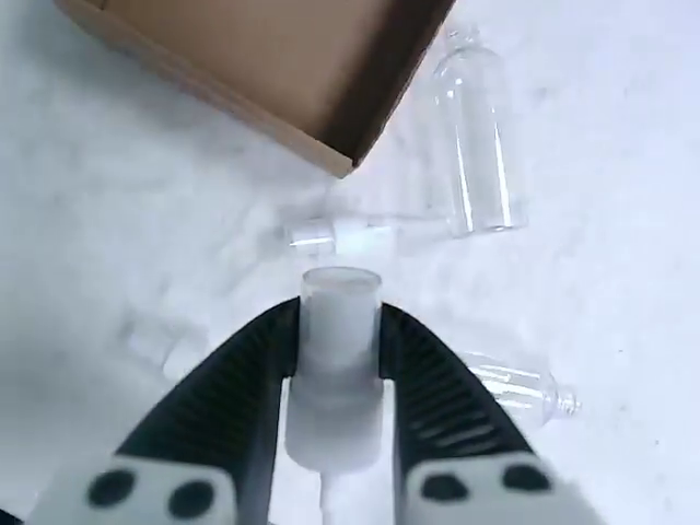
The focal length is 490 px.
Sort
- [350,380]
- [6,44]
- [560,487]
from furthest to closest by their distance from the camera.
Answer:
[6,44] → [350,380] → [560,487]

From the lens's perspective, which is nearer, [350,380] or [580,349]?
[350,380]

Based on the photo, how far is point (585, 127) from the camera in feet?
0.946

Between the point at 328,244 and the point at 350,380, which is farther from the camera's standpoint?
the point at 328,244

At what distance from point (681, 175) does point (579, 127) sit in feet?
0.234

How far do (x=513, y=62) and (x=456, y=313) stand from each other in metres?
0.147

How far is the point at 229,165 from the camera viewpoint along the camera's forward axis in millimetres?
270

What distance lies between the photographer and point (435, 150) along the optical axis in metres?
0.281

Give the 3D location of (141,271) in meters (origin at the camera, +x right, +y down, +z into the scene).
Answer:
(-0.120, 0.005, 0.270)

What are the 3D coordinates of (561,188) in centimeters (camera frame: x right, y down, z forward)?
(11.8, -4.4, 29.0)

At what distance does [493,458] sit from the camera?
0.269ft

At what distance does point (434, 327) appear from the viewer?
29.0 centimetres

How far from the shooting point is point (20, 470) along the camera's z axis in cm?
27.0

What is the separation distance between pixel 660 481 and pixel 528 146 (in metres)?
0.227

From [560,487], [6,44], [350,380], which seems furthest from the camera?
[6,44]

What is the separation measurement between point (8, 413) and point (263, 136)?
0.205 meters

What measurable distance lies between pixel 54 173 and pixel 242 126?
0.334 ft

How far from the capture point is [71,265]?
266 millimetres

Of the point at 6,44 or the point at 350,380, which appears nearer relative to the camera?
the point at 350,380

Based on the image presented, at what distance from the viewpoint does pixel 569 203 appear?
29.1 centimetres

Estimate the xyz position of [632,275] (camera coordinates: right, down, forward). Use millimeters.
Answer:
(164, 7, 300)

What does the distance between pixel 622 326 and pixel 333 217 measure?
0.618ft

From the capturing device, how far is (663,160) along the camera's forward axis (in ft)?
0.968
